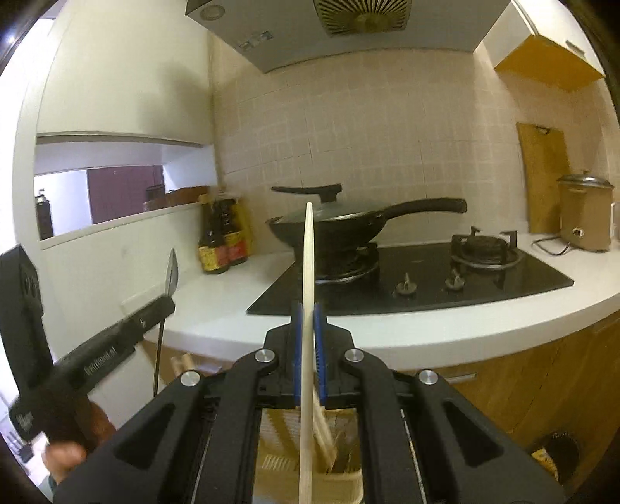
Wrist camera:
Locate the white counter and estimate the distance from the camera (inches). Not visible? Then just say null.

(240, 306), 20 inches

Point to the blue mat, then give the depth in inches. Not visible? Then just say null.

null

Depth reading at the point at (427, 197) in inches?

30

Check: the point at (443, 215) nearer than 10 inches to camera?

no

